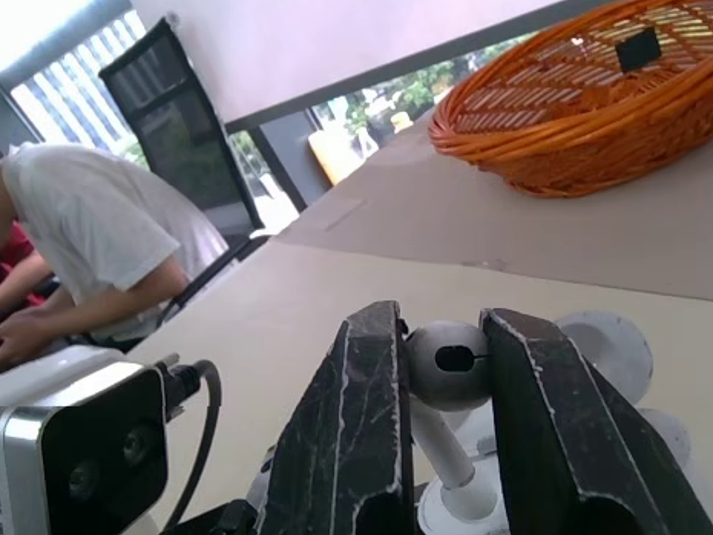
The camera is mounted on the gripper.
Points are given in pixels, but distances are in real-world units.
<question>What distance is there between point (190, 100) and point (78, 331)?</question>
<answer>507 mm.</answer>
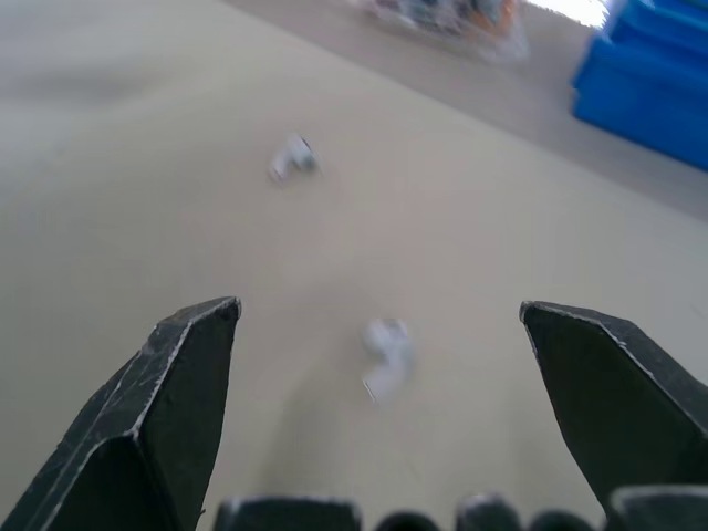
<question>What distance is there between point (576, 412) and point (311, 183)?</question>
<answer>159 mm.</answer>
